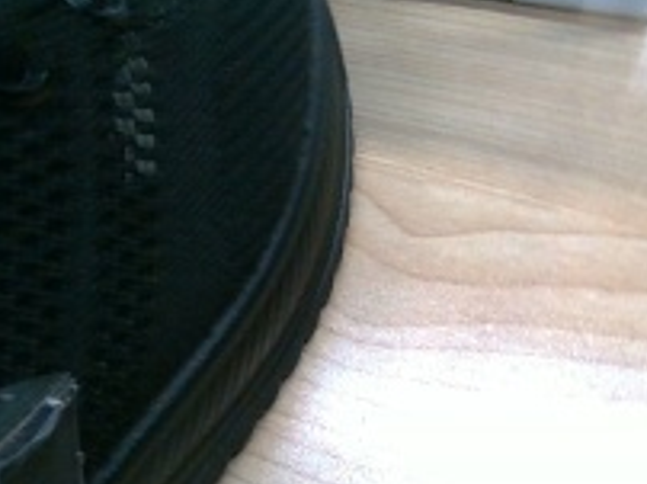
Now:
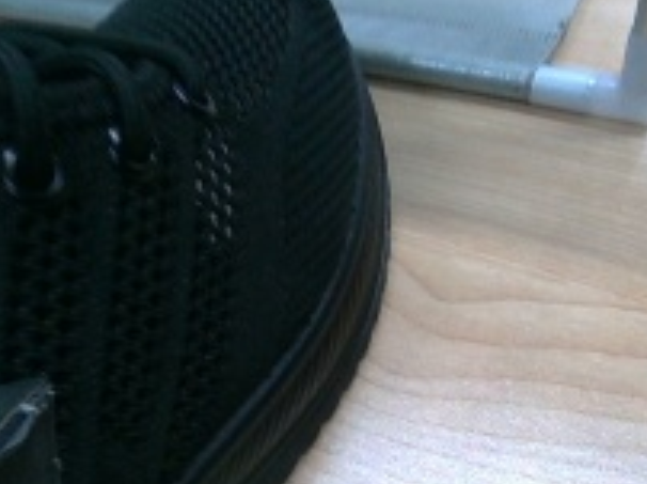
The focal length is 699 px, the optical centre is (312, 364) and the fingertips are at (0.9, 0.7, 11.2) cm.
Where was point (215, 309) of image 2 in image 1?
[135, 264]
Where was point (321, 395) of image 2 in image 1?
[277, 353]
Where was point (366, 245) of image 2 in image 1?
[323, 175]
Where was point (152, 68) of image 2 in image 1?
out of view
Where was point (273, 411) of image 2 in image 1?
[218, 376]
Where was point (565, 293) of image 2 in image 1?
[554, 221]
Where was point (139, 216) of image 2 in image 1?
[24, 152]
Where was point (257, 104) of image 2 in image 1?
[178, 5]
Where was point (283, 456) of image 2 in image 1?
[235, 424]
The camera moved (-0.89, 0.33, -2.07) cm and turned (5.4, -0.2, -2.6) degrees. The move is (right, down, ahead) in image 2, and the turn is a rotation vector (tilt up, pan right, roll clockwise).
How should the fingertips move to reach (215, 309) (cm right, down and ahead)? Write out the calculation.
In image 1: (135, 264)
Lens distortion: small
Corrected for the turn = (135, 264) rotated by (-5.4, 0.2, 2.6) degrees = (142, 323)
Disparity in x = 142 − 215 = -73 px
Pixels from centre = 142 − 312 = -170 px
Depth = (focal length × move right − pixels from centre × move ahead) ÷ disparity = (699 × (-0.89) − (-170) × (-2.07)) ÷ (-73) = (-622.11 − 351.9) ÷ (-73) = -974.01 ÷ (-73) = 13.3 cm
Right of the camera = (x − centre x) × depth ÷ focal length = (215 − 312) × 13.3 ÷ 699 = -1.8 cm
Down from the camera = (y − centre y) × depth ÷ focal length = (309 − 364) × 13.3 ÷ 699 = -1.0 cm
Offset = (right, down, depth) − fingertips = (-1.8, -1.0, 13.3) − (0.9, 0.7, 11.2) = (-2.7, -1.7, 2.1) cm
Between the fingers? no
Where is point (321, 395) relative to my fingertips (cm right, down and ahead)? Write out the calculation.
In image 1: (277, 353)
Lens distortion: small
Corrected for the turn = (277, 353) rotated by (-5.4, 0.2, 2.6) degrees = (278, 417)
Disparity in x = 278 − 321 = -43 px
Pixels from centre = 278 − 312 = -34 px
Depth = (focal length × move right − pixels from centre × move ahead) ÷ disparity = (699 × (-0.89) − (-34) × (-2.07)) ÷ (-43) = (-622.11 − 70.38) ÷ (-43) = -692.49 ÷ (-43) = 16.1 cm
Right of the camera = (x − centre x) × depth ÷ focal length = (321 − 312) × 16.1 ÷ 699 = 0.2 cm
Down from the camera = (y − centre y) × depth ÷ focal length = (395 − 364) × 16.1 ÷ 699 = 0.7 cm
Offset = (right, down, depth) − fingertips = (0.2, 0.7, 16.1) − (0.9, 0.7, 11.2) = (-0.7, 0.0, 4.9) cm
Between the fingers? no
